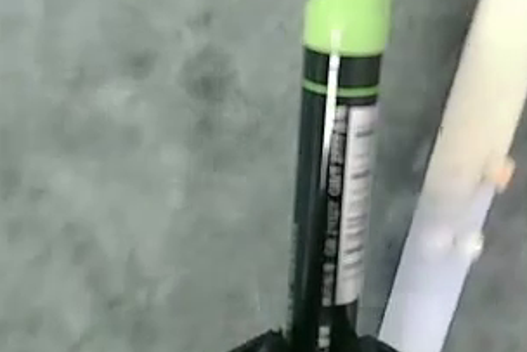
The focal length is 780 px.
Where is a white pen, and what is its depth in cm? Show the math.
Pixel: (496, 117)
Opposite edges: (456, 75), (523, 96)
Size in pixels = sqrt((523 - 456)^2 + (96 - 75)^2) = 70 px
Actual size: about 1.2 cm
Distance = focal length * actual size / size in pixels = 780 * 1.2 / 70 = 13.4 cm
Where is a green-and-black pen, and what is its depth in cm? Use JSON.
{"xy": [337, 240], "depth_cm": 11.6}
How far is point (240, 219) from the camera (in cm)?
14.7
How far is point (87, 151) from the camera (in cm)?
14.1
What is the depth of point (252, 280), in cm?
15.1
